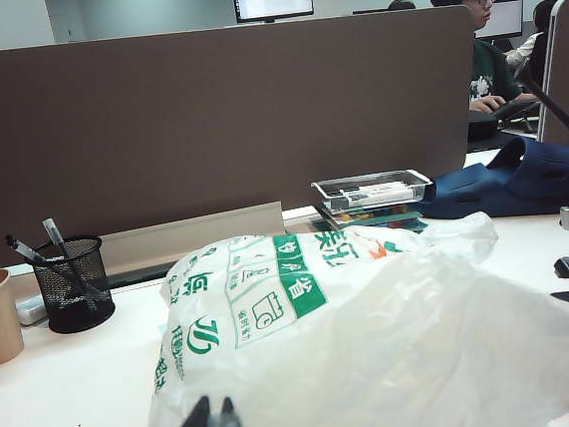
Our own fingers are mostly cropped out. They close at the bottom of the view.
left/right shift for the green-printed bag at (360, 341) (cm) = right by 6.9
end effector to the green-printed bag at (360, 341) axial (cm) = 14.2
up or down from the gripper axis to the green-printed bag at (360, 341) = down
